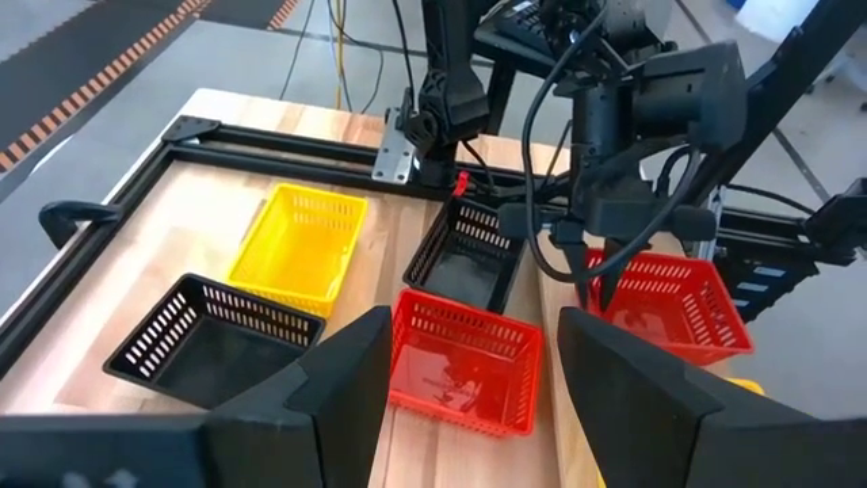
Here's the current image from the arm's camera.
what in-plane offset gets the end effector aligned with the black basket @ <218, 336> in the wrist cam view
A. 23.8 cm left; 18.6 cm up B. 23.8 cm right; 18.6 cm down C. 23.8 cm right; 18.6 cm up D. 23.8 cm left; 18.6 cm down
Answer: D
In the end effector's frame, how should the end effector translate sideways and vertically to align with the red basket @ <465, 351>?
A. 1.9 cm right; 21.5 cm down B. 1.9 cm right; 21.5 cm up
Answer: A
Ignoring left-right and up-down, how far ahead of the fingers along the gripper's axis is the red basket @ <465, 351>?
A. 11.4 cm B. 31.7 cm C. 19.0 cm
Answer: B
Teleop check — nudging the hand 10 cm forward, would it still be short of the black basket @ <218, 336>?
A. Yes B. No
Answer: A
